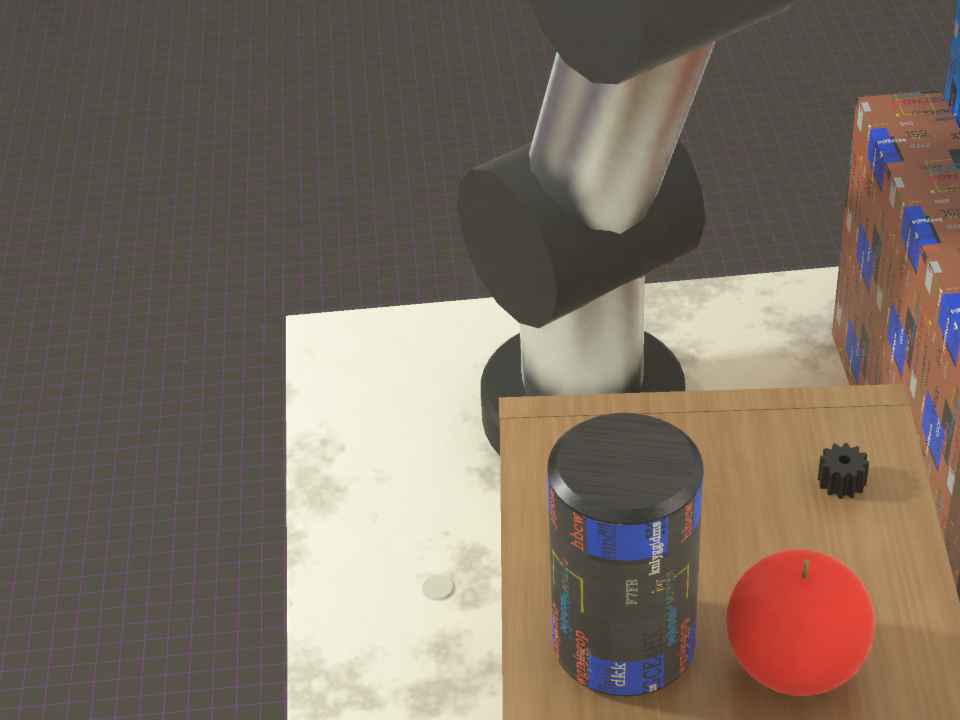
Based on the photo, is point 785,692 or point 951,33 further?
point 951,33

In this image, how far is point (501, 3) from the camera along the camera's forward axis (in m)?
3.398

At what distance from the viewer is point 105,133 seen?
314.1 cm

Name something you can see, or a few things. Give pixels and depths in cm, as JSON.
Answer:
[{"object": "gear", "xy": [843, 470], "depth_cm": 91.3}, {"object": "can", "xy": [624, 552], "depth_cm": 76.6}]

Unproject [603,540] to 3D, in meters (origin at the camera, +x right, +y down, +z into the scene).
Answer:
(0.051, 0.075, 0.764)

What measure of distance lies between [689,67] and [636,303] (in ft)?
0.718

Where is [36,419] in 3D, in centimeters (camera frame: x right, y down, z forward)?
(-63.1, 8.5, 261.1)

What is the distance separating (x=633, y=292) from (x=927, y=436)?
7.85 inches

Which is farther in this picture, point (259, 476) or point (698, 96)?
point (698, 96)

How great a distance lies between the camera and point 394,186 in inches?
117.61

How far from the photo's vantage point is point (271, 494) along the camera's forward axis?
247.7 centimetres

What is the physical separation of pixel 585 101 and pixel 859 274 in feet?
0.960

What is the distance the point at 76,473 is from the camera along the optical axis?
2.525 m

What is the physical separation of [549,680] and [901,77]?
8.177 feet

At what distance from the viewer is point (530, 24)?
10.953 feet

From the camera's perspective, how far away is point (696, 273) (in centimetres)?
278.4

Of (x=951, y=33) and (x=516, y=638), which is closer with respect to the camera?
(x=516, y=638)

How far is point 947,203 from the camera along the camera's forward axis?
1.076 metres
